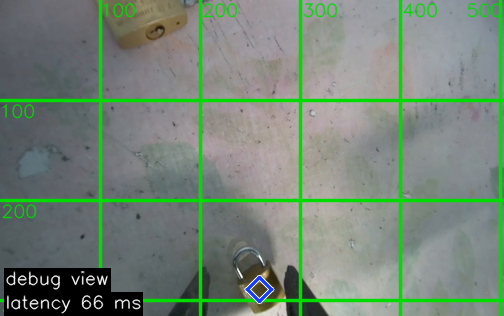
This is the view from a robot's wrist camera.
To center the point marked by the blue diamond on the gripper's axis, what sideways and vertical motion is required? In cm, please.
Right 0.8 cm and down 0.8 cm.
